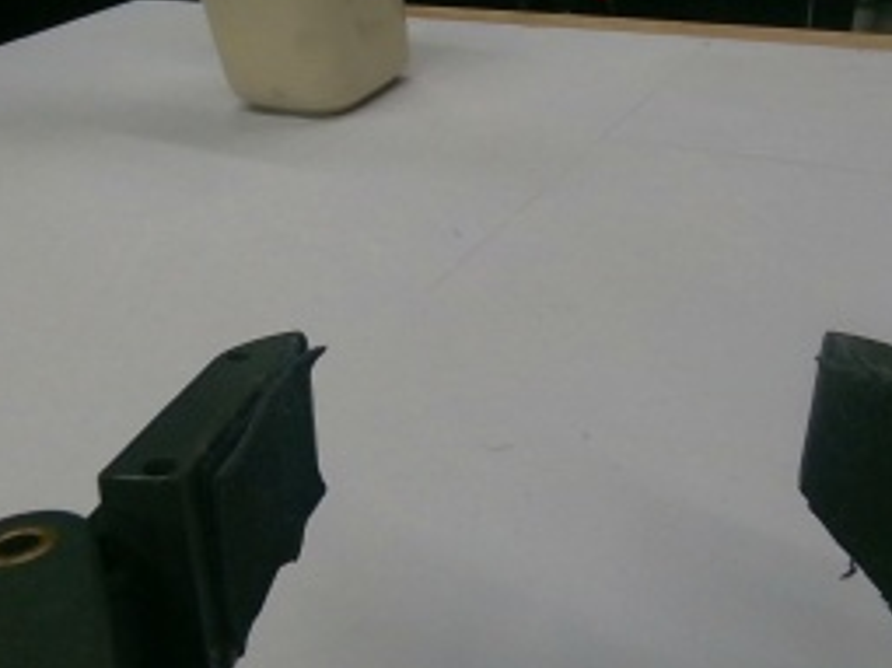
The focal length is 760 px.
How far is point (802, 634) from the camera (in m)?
0.143
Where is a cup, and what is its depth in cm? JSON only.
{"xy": [299, 22], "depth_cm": 34.9}
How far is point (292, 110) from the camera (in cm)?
38.8
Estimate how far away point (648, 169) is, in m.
0.303
